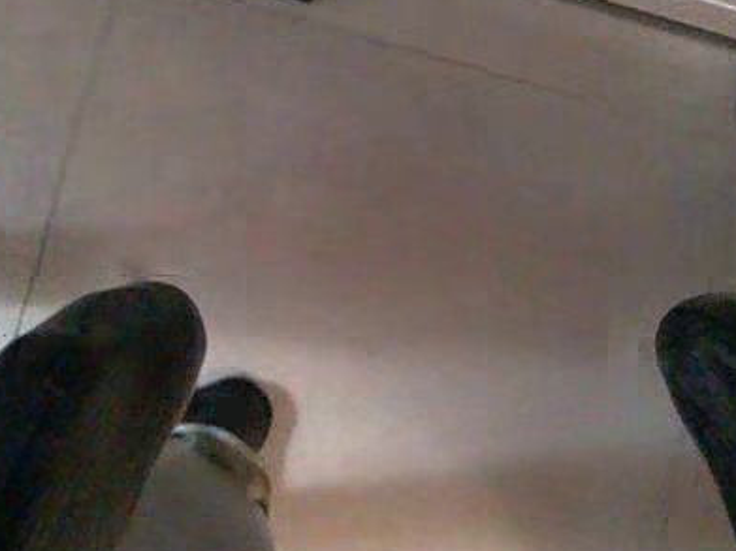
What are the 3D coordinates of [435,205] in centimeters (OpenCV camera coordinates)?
(5.6, -5.7, 62.3)

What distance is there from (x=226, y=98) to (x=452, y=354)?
275mm

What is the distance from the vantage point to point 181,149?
59.4 cm

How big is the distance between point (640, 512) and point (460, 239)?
0.278m

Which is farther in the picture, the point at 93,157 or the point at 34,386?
the point at 93,157

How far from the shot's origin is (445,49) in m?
0.612

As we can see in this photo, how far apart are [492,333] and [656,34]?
284mm

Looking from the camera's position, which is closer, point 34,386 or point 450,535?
point 34,386

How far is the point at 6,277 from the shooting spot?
58.4 centimetres

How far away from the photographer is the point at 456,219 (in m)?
0.626

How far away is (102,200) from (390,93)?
243 mm

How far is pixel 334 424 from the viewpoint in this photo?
0.614m

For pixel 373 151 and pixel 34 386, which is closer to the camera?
pixel 34 386

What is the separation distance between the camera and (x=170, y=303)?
98mm

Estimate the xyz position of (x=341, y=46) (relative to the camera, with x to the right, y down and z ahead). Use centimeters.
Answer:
(-2.1, -18.5, 60.4)

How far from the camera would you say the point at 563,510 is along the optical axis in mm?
641

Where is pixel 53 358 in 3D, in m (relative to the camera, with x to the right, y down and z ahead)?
(-0.030, 0.008, 0.074)

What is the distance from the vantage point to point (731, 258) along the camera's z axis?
65.6cm

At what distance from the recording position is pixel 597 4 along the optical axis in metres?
0.617

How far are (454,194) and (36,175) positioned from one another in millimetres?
330

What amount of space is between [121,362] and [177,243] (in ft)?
1.750
